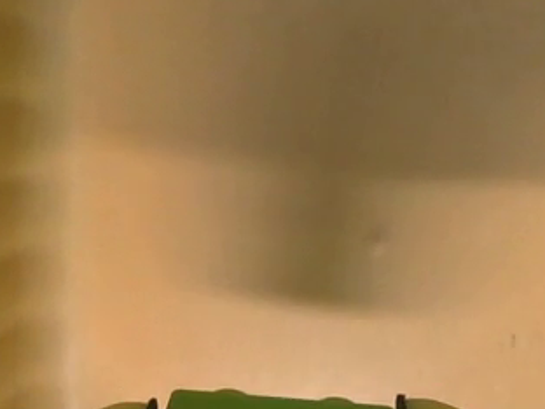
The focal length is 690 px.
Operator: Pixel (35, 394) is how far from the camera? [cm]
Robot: About 14.1 cm.
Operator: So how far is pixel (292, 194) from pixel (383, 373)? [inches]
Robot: About 1.6 in.
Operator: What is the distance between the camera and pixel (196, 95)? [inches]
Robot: About 5.2 in.
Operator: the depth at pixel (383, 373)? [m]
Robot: About 0.141 m.
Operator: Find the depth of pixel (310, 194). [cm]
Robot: About 13.5 cm.
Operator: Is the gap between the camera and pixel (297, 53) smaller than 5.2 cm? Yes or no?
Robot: No.
